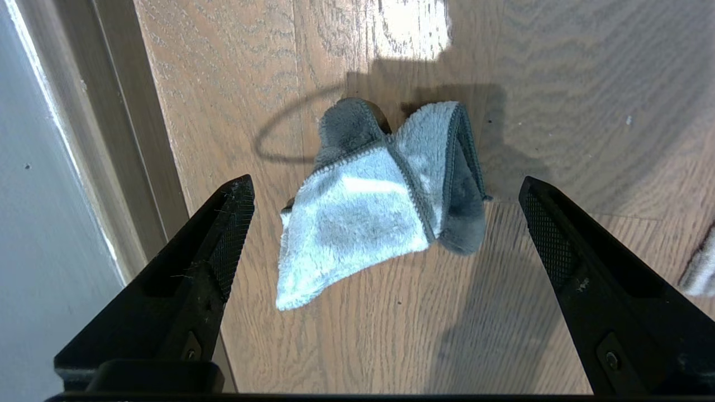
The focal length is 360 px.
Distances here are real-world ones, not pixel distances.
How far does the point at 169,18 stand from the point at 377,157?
0.178 m

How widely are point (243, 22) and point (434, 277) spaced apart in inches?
9.53

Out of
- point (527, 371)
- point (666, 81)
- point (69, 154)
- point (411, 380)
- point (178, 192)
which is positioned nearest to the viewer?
point (666, 81)

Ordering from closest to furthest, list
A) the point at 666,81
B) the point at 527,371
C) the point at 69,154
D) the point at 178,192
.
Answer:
the point at 666,81 → the point at 69,154 → the point at 178,192 → the point at 527,371

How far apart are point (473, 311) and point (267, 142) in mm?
228

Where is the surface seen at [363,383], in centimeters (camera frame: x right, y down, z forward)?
(0.7, 19.9, 41.3)

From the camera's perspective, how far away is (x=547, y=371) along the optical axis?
0.341 metres

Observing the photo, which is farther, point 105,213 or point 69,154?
point 105,213

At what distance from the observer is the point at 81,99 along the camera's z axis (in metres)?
0.223

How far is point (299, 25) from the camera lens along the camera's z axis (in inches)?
9.09

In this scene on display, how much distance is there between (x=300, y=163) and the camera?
282 mm

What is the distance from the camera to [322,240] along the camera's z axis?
0.695ft

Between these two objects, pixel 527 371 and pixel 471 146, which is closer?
pixel 471 146

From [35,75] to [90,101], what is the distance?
0.097ft

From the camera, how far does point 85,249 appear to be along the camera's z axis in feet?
0.813

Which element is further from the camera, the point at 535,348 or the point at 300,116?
the point at 535,348

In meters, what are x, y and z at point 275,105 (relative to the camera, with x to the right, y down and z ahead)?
(-0.059, -0.074, 0.262)

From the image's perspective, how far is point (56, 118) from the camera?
8.45 inches

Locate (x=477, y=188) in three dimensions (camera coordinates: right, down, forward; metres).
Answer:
(0.078, -0.013, 0.237)

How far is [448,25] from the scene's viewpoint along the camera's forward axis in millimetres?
213

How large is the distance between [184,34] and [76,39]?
0.202 feet

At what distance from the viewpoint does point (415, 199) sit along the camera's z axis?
20.4 centimetres

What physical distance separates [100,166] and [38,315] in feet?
0.324
